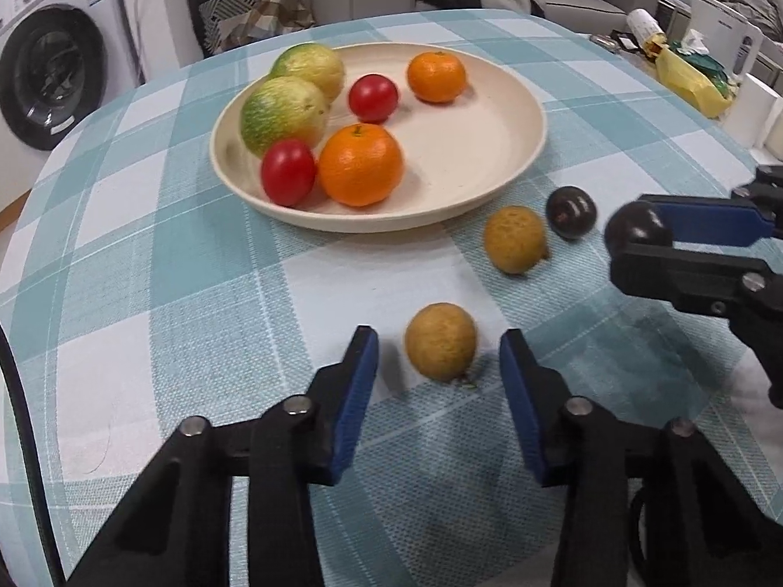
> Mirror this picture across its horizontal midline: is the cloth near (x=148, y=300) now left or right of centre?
Left.
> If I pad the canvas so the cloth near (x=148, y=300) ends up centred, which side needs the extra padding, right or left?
Left.
